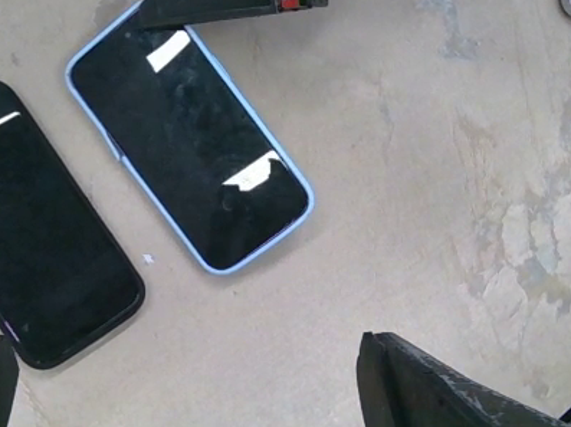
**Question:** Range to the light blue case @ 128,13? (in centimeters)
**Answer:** About 35.5 cm

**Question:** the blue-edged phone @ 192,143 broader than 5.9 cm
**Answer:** Yes

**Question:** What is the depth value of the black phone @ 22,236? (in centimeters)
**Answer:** About 32.4 cm

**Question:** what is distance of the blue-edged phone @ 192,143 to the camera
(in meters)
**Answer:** About 0.356 m

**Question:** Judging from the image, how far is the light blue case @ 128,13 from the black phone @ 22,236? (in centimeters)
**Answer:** About 14.2 cm

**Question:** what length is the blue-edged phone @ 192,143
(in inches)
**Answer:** About 6.1 in

